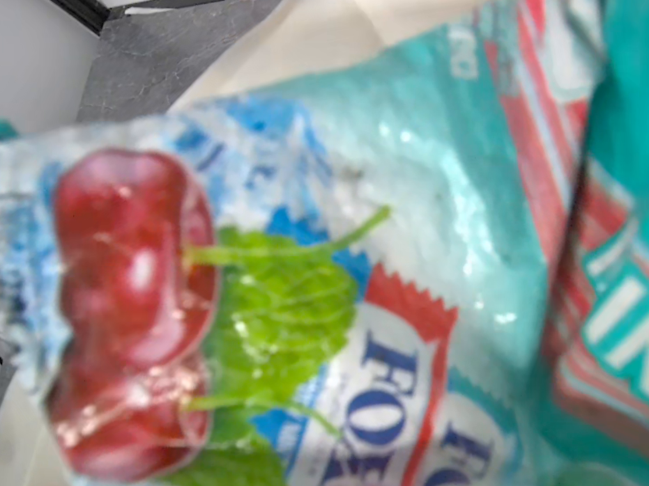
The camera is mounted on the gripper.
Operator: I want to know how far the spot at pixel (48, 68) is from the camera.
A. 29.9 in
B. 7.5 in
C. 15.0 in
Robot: A.
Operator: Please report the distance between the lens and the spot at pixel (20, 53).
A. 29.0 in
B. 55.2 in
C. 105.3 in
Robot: A.
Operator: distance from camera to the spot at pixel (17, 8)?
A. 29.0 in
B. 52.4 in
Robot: A.
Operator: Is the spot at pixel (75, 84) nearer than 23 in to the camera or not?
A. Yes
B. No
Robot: B.
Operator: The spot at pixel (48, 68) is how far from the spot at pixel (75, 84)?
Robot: 1.4 in
